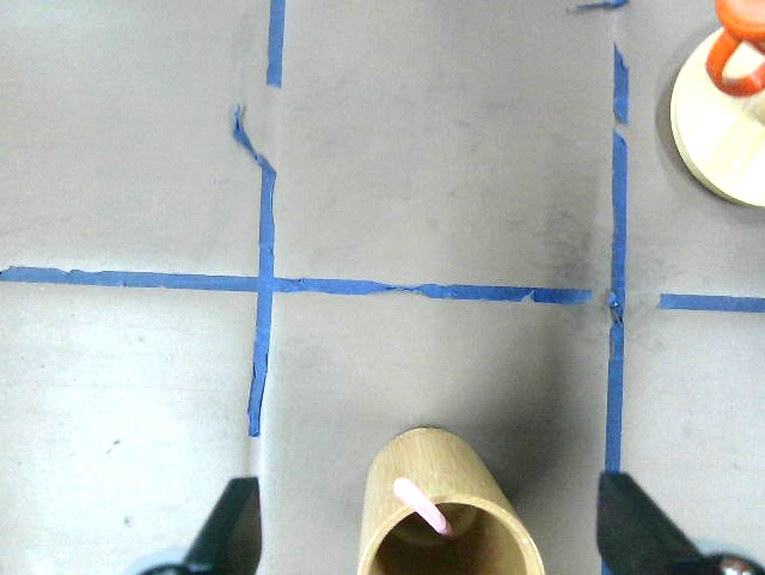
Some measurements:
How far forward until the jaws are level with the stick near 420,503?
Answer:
Approximately 75 millimetres
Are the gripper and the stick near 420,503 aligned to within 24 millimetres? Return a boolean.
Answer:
False
